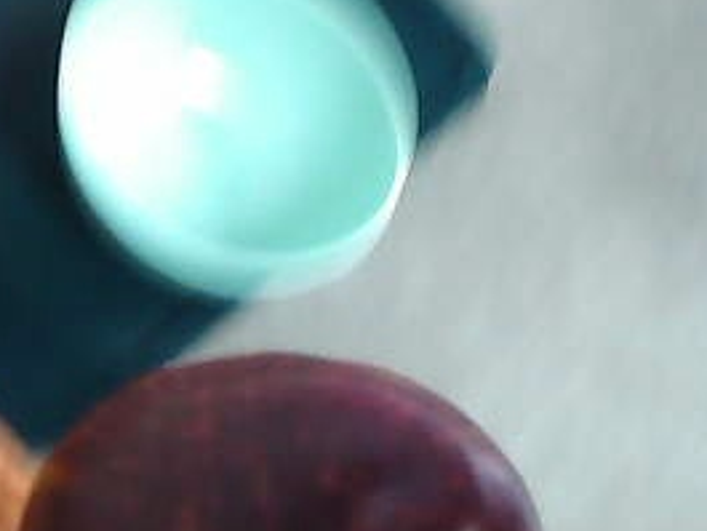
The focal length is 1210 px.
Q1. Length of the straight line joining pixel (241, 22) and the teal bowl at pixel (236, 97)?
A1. 2.9 cm.

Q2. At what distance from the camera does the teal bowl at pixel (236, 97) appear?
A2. 45.4 cm.

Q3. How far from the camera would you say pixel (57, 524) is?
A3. 11.7 cm.

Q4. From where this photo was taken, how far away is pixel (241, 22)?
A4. 43.8 cm.

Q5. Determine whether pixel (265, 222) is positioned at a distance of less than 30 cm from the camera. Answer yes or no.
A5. No.

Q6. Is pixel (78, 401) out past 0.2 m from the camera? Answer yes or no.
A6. Yes.

